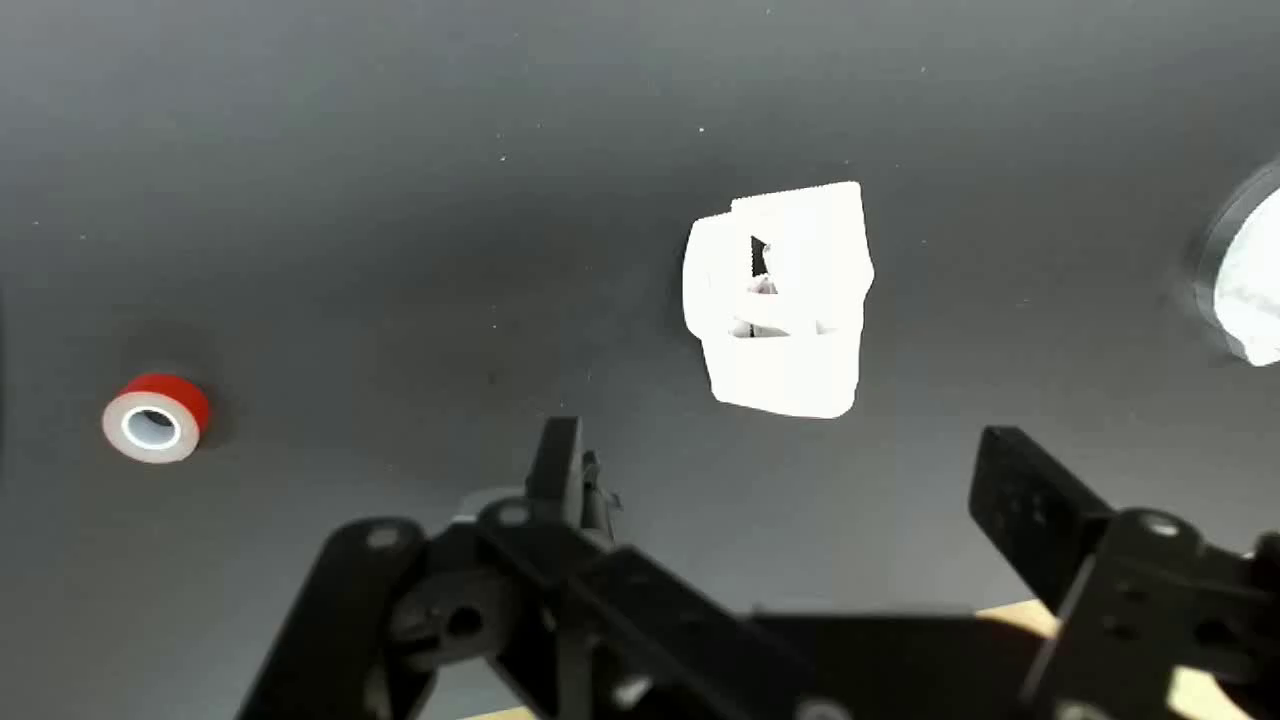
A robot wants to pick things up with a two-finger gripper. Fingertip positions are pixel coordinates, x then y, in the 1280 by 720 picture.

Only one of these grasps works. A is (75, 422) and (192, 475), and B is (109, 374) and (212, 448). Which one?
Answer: B

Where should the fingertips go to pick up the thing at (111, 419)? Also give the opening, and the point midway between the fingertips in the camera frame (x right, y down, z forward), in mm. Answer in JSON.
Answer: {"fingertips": [[102, 382], [219, 439]], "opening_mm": 73, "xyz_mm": [-305, 31, 466]}

